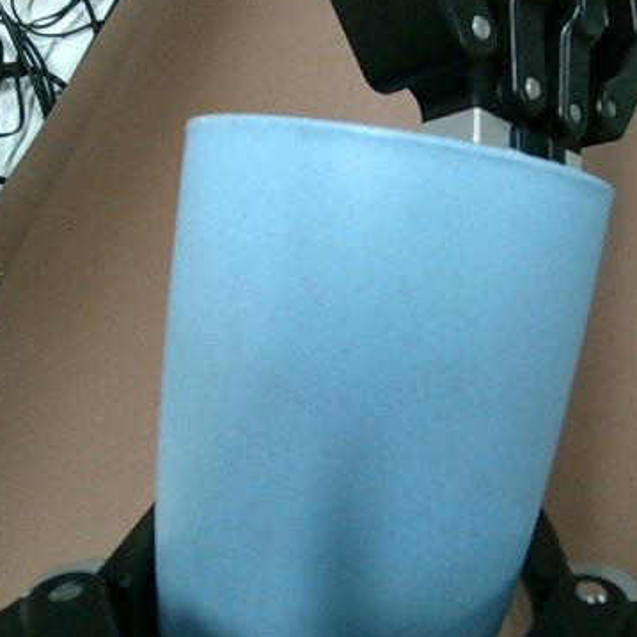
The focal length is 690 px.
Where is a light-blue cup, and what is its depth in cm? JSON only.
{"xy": [382, 290], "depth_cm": 9.2}
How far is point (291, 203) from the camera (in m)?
0.091
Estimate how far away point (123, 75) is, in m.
0.637
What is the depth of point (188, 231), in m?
0.103
